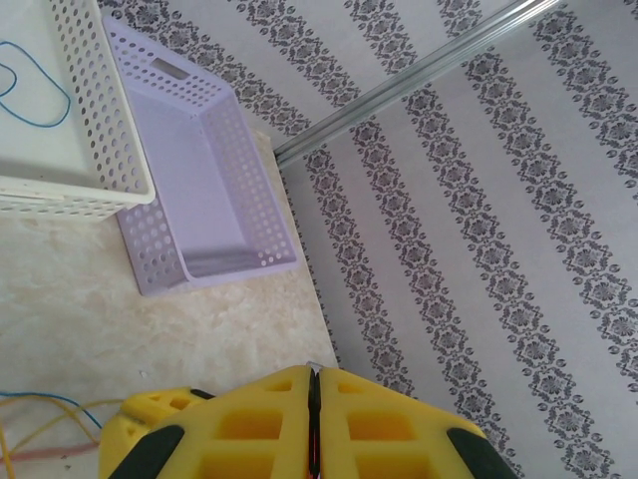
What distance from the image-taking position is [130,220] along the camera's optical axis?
17.39 inches

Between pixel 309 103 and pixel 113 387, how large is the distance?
0.677 m

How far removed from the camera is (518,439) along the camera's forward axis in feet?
2.202

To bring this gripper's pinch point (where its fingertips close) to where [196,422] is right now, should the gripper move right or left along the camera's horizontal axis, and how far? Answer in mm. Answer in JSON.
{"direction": "left", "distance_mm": 20}

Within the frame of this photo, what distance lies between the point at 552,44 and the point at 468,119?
0.192 meters

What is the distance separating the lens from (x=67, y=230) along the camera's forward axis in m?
0.396

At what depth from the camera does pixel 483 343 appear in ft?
2.356

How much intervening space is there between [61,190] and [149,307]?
6.85 inches

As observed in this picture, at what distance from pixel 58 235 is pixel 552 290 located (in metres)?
0.735

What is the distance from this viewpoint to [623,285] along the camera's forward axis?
628 mm

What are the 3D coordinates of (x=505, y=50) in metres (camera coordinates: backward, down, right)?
(-0.763, -0.378, 0.381)

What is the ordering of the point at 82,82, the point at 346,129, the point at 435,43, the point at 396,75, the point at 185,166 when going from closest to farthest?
1. the point at 82,82
2. the point at 185,166
3. the point at 435,43
4. the point at 396,75
5. the point at 346,129

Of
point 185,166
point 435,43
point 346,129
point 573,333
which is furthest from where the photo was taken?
point 346,129

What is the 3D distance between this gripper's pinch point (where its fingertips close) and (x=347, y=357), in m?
0.781

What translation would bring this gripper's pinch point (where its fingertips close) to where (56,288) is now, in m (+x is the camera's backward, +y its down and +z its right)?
(-0.269, 0.009, -0.240)

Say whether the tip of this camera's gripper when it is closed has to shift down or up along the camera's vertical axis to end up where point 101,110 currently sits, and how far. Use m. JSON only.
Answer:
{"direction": "up", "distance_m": 0.183}

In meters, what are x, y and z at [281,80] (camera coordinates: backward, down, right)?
(-0.762, -0.316, -0.060)

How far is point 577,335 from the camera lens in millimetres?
649

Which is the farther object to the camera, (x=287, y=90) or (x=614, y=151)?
(x=287, y=90)

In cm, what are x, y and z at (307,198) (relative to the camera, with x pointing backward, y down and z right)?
(-94.6, -10.7, -1.2)

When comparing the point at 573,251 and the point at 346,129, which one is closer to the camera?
the point at 573,251

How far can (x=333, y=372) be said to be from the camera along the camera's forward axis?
0.086 metres

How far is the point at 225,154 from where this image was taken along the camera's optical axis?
67.3 cm

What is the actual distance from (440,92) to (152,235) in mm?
668

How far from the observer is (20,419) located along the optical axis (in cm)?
29.9

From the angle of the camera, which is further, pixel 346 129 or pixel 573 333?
pixel 346 129

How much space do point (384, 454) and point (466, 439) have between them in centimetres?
1.3
